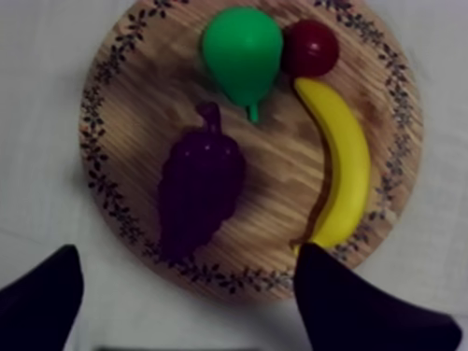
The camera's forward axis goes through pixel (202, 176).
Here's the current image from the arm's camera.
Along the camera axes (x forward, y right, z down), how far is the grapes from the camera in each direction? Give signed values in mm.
(270, -1, 11)

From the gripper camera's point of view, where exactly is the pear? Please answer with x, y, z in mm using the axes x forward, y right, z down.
(248, 28, -92)

